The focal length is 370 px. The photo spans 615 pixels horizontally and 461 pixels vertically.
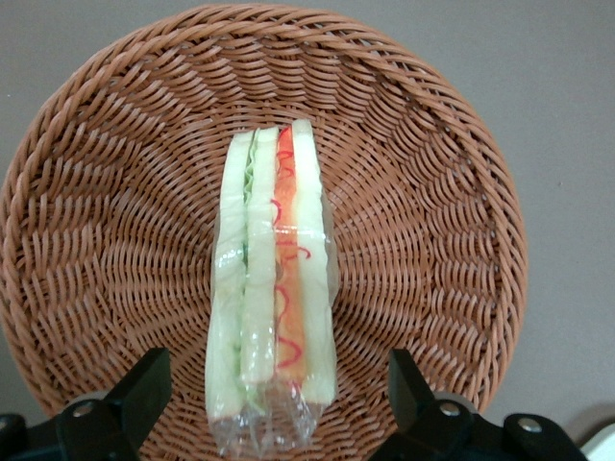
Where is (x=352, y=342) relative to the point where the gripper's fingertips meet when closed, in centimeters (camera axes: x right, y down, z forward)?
(4.1, 2.1, 9.3)

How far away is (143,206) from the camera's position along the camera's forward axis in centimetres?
24.3

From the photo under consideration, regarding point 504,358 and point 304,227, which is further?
point 504,358

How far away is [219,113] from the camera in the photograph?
9.23 inches

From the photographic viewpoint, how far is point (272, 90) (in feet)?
0.735

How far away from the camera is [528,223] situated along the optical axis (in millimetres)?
257

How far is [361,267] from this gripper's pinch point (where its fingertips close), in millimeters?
101

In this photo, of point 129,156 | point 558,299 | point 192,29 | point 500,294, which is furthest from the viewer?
point 558,299

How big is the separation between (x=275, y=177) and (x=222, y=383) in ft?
0.286

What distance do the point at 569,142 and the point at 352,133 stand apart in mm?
149

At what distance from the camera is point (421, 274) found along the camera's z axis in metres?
0.246

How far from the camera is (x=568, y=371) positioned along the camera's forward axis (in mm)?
272

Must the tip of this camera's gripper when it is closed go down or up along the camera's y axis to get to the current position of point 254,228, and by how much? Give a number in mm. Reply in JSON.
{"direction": "up", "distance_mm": 55}

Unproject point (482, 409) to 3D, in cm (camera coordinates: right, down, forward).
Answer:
(9.8, 9.9, 21.0)

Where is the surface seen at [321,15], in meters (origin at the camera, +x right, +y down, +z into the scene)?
(0.006, -0.108, 0.182)

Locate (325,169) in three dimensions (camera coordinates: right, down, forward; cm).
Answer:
(1.0, -4.2, 23.8)

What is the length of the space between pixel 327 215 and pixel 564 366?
0.761 ft

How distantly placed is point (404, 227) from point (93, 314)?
21.2 centimetres

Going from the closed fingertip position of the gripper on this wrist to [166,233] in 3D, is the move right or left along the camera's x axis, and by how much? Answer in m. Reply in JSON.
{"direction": "left", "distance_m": 0.083}

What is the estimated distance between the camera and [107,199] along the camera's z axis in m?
0.238

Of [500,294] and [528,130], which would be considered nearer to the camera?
[500,294]

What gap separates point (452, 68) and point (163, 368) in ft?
0.788

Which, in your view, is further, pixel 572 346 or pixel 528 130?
pixel 572 346

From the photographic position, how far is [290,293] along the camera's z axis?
144 mm

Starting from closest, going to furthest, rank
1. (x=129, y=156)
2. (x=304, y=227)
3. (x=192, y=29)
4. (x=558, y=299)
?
(x=304, y=227), (x=192, y=29), (x=129, y=156), (x=558, y=299)

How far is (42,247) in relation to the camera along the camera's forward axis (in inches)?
8.46

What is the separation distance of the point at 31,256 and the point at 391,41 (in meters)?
0.228
